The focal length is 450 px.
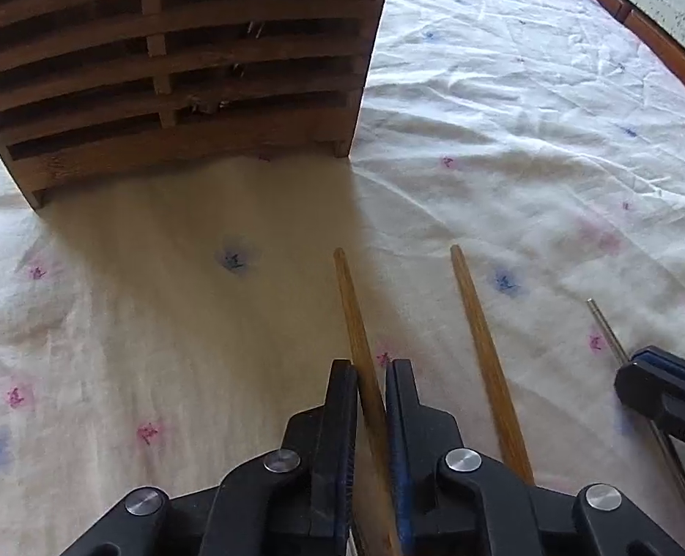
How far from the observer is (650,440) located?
135mm

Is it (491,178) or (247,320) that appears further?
(491,178)

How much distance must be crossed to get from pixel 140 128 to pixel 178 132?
0.048 ft

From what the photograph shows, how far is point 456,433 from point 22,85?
16.1cm

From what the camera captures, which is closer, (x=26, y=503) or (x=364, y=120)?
(x=26, y=503)

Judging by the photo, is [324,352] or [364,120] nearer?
[324,352]

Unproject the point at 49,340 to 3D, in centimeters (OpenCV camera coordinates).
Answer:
(-9.9, 2.2, 12.7)

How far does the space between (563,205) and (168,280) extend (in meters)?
0.17

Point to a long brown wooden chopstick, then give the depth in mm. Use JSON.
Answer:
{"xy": [354, 301], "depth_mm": 150}

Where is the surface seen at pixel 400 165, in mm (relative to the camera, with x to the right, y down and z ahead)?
(24, -47, 185)

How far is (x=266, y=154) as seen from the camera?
17.7 centimetres

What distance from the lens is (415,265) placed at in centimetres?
16.0

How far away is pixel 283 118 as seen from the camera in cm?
16.0

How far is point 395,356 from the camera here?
14.2 centimetres

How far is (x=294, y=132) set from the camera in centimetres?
16.7

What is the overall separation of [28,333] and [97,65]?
0.09 meters

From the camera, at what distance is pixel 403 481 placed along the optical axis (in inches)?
3.12

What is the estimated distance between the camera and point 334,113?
0.16 metres
